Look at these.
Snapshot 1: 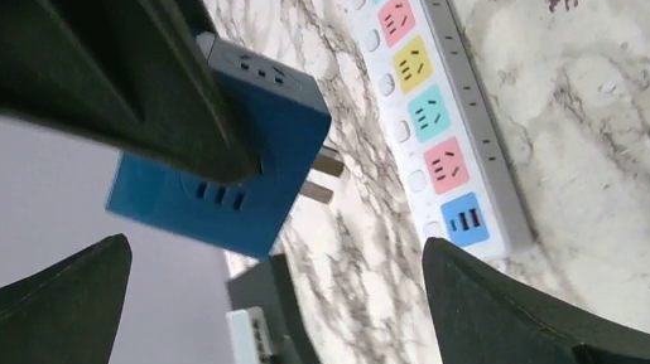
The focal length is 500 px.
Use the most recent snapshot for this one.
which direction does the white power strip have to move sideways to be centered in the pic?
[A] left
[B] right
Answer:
A
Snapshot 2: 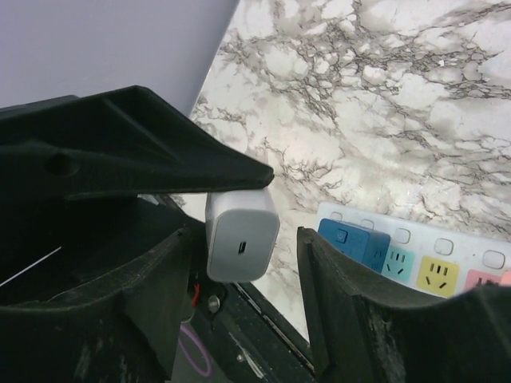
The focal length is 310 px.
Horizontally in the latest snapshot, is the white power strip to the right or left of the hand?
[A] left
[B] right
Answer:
B
